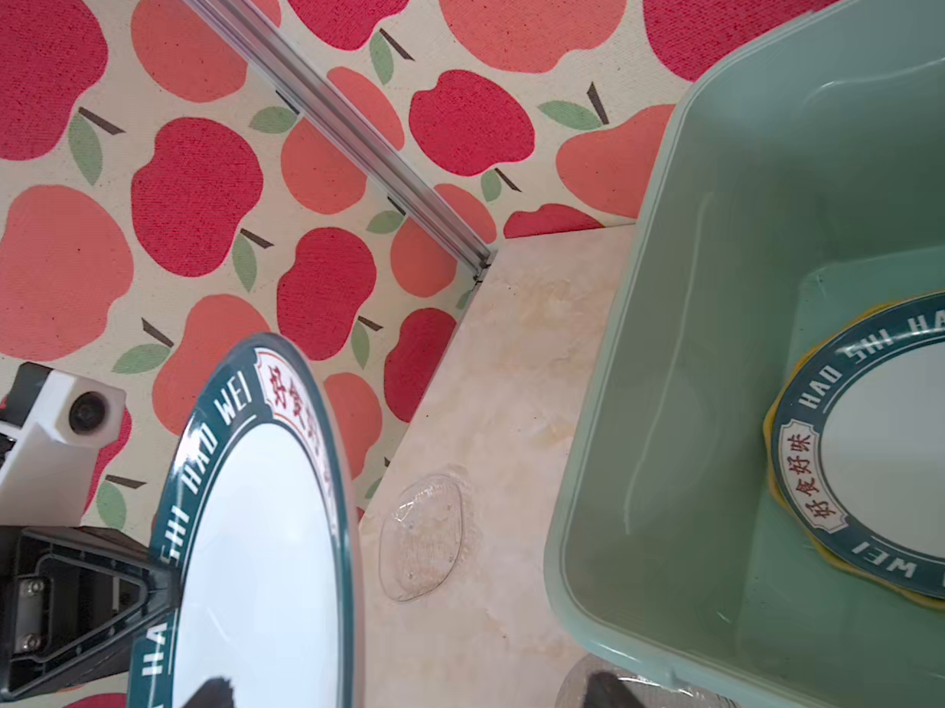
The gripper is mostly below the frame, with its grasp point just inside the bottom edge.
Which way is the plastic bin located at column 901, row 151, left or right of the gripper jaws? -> right
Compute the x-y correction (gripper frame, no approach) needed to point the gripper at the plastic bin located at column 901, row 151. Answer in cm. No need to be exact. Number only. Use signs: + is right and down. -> [32, -8]
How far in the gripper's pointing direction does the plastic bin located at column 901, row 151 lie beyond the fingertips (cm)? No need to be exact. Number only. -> 30
